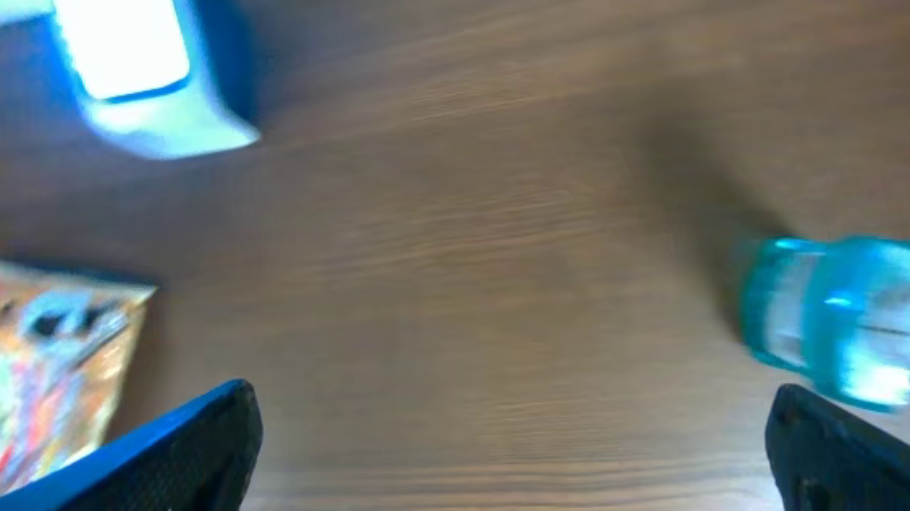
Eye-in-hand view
The along-axis distance from the fingertips to the blue bottle at (859, 322) works out to 0.093 m.
The arm's lateral step to align the jaws with the blue bottle at (859, 322) is 0.132 m right.
